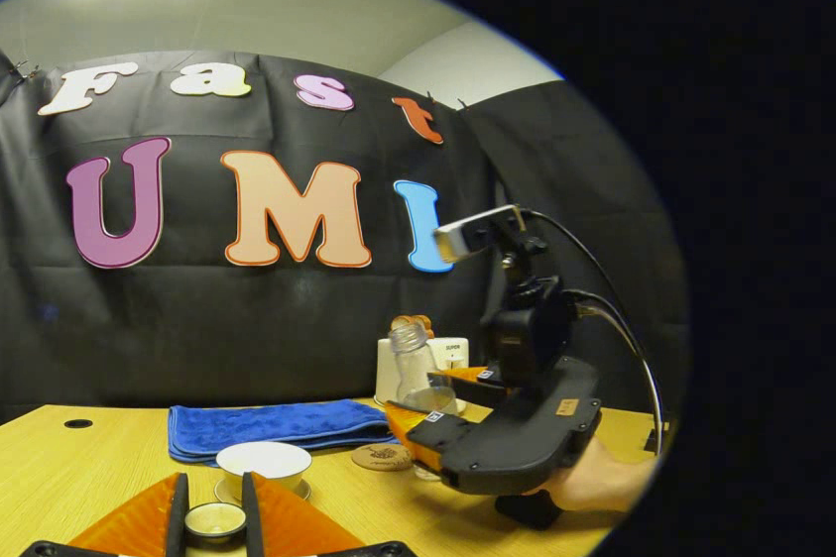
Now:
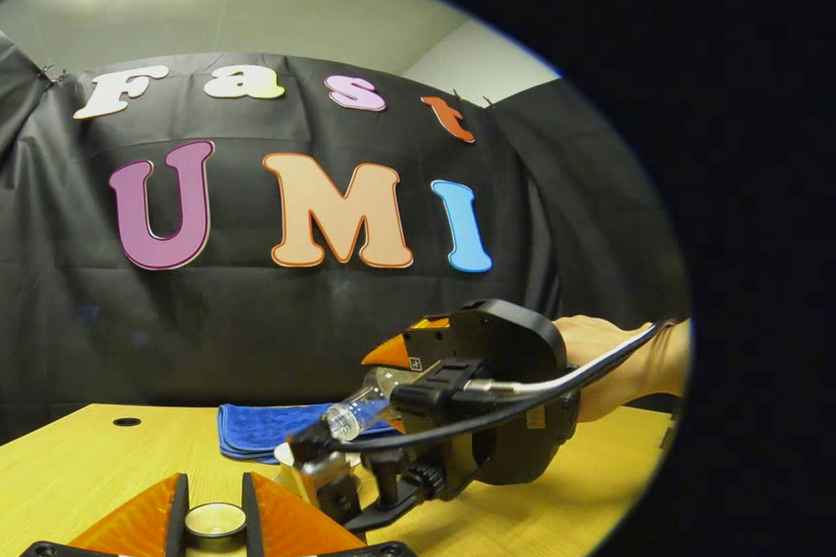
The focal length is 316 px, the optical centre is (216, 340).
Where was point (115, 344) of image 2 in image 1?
[67, 344]
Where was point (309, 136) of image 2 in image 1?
[272, 134]
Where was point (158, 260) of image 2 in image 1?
[110, 258]
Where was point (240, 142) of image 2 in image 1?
[201, 139]
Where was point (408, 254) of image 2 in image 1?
[366, 253]
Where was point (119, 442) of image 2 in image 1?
[70, 443]
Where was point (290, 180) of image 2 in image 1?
[247, 178]
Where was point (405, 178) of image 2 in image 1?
[366, 178]
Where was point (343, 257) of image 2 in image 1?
[299, 256]
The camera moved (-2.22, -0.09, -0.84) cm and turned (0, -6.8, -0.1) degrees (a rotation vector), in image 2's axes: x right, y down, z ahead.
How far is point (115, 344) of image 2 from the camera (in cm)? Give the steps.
In image 1: (67, 344)
Lens distortion: too large to triangulate
Depth by eye ~ 68.1 cm
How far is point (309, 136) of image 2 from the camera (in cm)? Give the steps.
In image 1: (272, 134)
Lens distortion: too large to triangulate
Depth by eye ~ 63.9 cm
